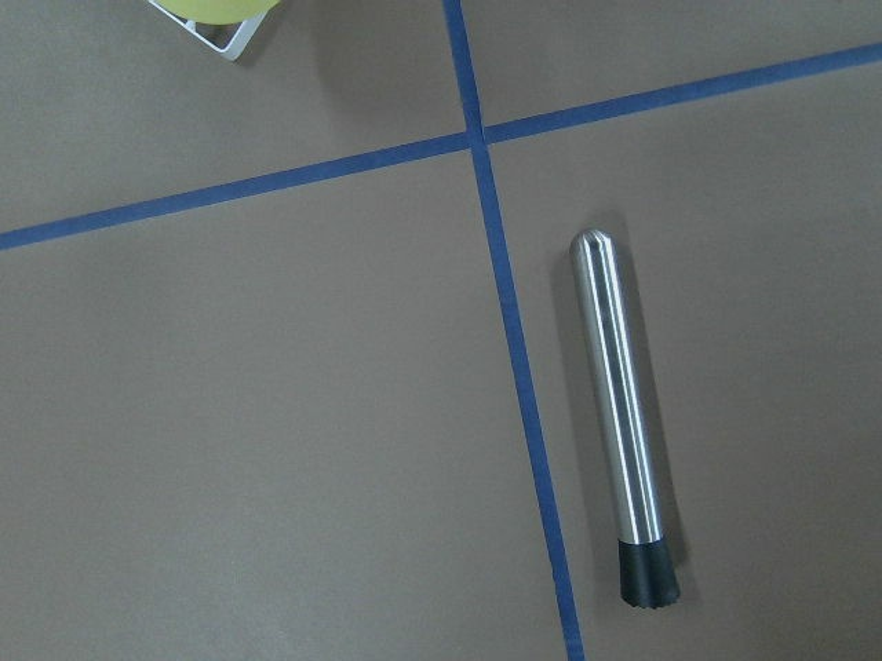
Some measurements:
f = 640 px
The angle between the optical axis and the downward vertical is 5°.
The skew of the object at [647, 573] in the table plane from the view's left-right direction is 79°.
